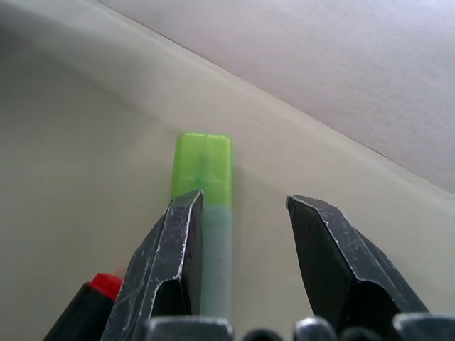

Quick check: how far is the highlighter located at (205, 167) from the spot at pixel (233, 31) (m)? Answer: 0.114 m
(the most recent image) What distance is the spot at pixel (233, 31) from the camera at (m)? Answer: 0.187 m
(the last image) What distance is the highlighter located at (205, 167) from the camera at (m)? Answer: 0.121 m
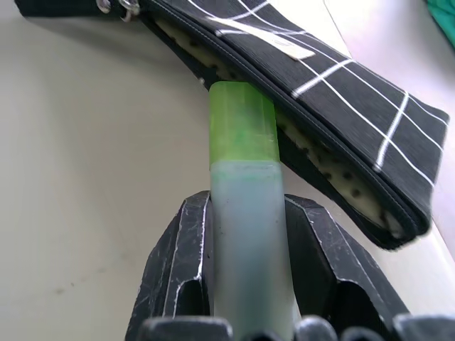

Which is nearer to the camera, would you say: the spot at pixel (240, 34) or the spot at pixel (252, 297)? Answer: the spot at pixel (252, 297)
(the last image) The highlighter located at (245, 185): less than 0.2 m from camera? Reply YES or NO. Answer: YES
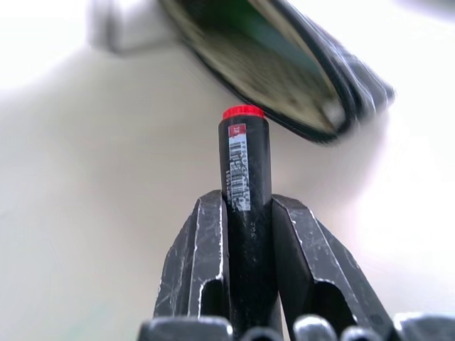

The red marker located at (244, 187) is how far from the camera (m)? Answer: 0.086 m
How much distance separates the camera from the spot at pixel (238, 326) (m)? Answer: 0.073 m
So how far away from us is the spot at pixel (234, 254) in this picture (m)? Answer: 0.079 m
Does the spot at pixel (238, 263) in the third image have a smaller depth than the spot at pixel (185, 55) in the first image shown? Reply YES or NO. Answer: YES
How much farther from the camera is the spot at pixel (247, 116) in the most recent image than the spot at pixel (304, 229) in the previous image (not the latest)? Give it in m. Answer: 0.021 m
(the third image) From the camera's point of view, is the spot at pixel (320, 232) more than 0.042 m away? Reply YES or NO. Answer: YES
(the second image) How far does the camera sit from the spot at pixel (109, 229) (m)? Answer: 0.110 m
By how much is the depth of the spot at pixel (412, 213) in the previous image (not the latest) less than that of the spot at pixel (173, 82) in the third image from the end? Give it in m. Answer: 0.074 m
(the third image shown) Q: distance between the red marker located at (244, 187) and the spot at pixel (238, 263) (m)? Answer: 0.022 m
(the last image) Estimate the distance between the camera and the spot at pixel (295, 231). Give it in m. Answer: 0.067 m
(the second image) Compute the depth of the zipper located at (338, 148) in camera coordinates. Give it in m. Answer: 0.085 m
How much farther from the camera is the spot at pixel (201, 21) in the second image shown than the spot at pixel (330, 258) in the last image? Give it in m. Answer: 0.044 m
